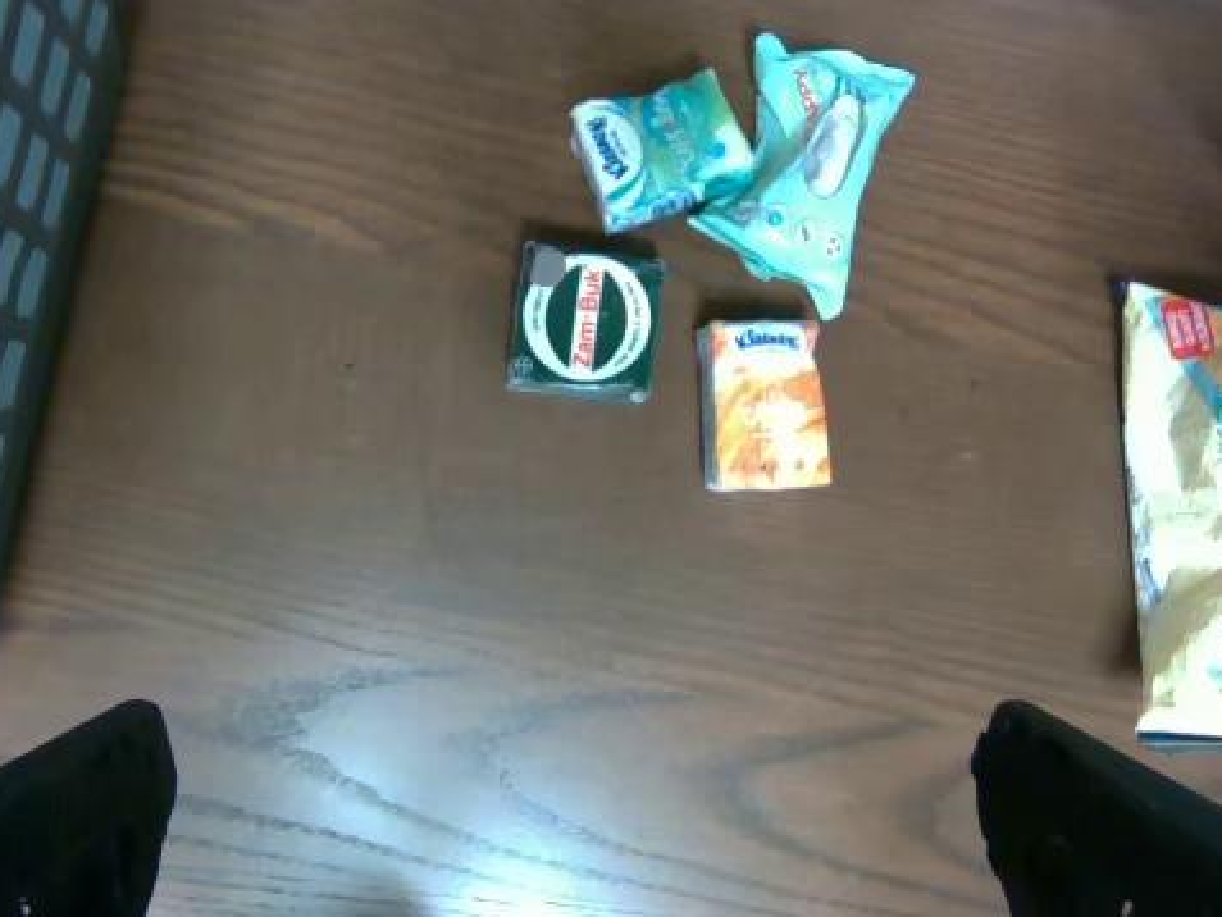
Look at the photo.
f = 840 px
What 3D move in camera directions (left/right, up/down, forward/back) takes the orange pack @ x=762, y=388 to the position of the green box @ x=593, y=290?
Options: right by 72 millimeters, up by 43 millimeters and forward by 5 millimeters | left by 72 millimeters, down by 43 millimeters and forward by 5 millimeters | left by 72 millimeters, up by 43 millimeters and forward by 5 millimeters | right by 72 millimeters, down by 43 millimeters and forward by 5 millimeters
left by 72 millimeters, up by 43 millimeters and forward by 5 millimeters

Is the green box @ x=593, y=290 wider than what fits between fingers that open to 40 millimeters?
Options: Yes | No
Yes

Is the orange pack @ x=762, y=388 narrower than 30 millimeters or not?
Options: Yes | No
No

